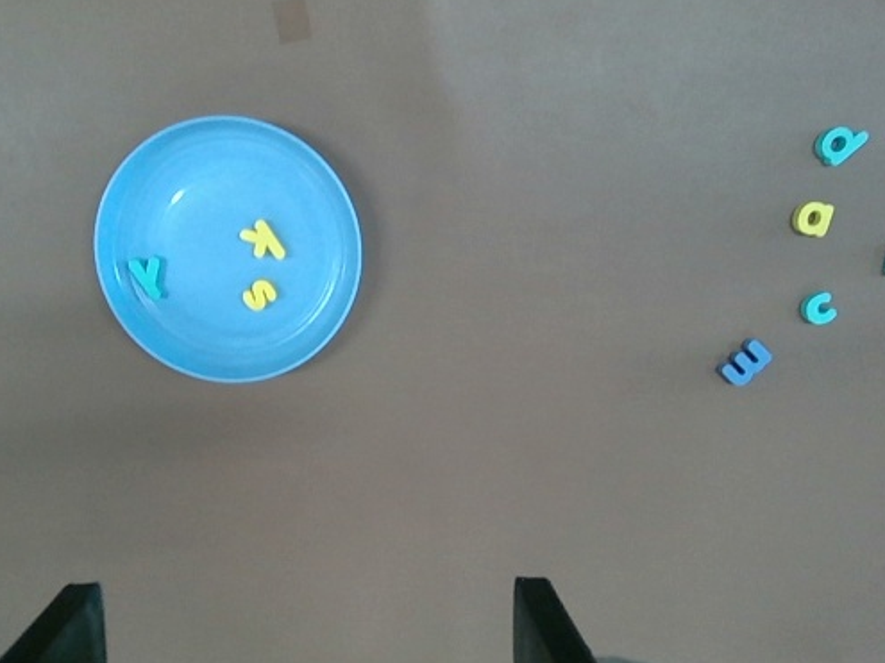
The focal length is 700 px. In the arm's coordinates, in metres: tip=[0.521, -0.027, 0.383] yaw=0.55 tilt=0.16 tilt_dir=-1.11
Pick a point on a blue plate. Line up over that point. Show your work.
Blue plate: pixel (229, 238)
Spot straight below the gripper: (348, 293)
Gap right in the image ≈ -0.091 m
Gap up in the image ≈ 0.042 m
Image right, in the arm's axes = (cos(yaw), sin(yaw)) = (cos(0.55), sin(0.55)) = (0.853, 0.523)
Image up, in the arm's axes = (-sin(yaw), cos(yaw)) = (-0.523, 0.853)
Move = gap right × image right + gap up × image up = -0.091 × (0.853, 0.523) + 0.042 × (-0.523, 0.853) = (-0.100, -0.012) m
Goal = tip + move = (0.521, -0.027) + (-0.100, -0.012) = (0.421, -0.039) m
Distance to move = √((-0.100)² + (-0.012)²) = 0.101 m
Lined up to begin with (within 0.02 m)? 0.101 ≥ 0.02, so no
